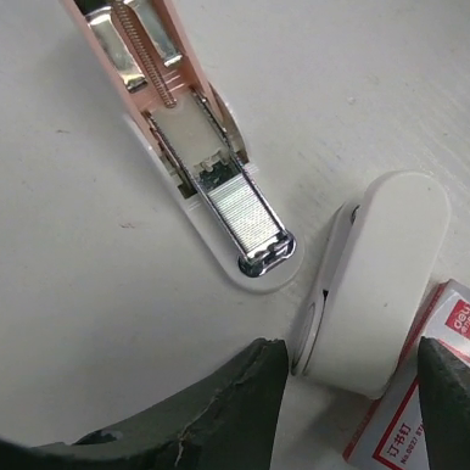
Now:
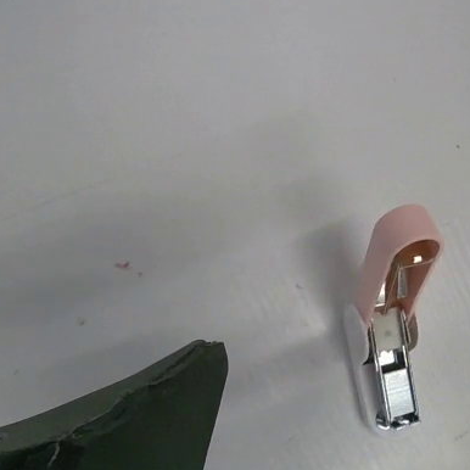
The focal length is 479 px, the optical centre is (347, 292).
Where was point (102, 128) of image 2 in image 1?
out of view
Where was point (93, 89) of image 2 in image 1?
out of view
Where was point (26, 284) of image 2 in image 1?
out of view
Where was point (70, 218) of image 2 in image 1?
out of view
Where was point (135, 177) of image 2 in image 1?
out of view
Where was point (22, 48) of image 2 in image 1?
out of view
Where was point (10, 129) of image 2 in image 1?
out of view
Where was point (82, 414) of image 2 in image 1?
on the gripper
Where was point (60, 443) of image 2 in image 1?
on the gripper
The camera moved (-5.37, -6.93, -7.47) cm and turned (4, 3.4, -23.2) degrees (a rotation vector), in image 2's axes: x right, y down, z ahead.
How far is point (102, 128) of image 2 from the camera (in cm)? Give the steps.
Same point in image 1: out of view, so can't triangulate
Estimated depth ~ 19.9 cm
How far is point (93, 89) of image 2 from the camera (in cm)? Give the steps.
Same point in image 1: out of view, so can't triangulate
Estimated depth ~ 19.8 cm
